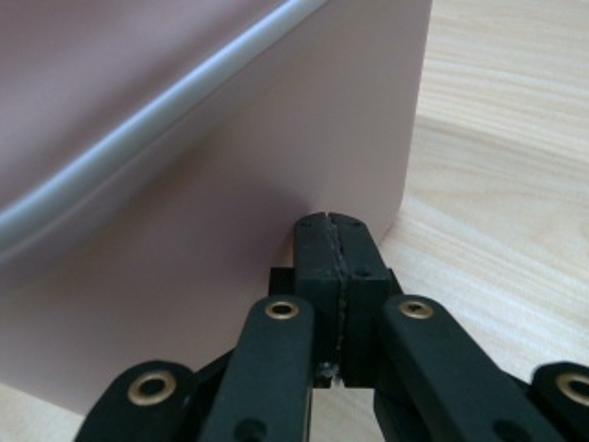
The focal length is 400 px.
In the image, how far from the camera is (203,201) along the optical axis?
0.074 meters

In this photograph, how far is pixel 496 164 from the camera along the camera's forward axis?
0.686 feet

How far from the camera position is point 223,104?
0.068m

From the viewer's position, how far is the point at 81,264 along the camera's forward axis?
0.198 feet

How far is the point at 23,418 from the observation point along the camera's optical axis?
153 mm

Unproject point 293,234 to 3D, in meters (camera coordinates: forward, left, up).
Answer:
(0.099, 0.000, -0.003)

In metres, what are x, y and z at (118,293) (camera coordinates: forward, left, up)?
(0.068, 0.030, -0.012)

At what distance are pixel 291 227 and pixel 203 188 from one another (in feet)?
0.115

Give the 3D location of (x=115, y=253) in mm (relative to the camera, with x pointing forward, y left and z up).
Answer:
(64, 29, -5)

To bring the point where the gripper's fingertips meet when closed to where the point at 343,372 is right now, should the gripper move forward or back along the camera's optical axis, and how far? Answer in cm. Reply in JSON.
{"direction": "back", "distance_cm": 3.2}

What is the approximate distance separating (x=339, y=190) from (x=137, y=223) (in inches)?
2.77

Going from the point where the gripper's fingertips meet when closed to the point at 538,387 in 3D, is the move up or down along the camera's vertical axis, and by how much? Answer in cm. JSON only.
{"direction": "down", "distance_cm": 1.7}

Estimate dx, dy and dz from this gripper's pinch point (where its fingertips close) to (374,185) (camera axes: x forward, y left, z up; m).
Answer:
(0.042, -0.023, 0.020)

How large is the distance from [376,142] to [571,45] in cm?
22.9

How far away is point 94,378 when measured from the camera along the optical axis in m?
0.075

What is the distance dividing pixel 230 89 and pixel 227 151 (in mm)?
11

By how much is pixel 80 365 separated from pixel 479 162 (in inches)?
8.00

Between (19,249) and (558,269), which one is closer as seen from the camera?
(19,249)

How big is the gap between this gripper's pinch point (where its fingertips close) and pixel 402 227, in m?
0.090

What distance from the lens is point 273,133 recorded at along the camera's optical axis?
8.0cm

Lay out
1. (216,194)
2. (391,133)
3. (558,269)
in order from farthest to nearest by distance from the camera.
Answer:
(558,269), (391,133), (216,194)

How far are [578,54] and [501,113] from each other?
0.270 feet

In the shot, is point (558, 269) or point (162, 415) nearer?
point (162, 415)

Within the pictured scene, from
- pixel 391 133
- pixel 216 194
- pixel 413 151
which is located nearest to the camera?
pixel 216 194

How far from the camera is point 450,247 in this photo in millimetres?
181

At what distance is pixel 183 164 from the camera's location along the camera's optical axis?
6.7 centimetres
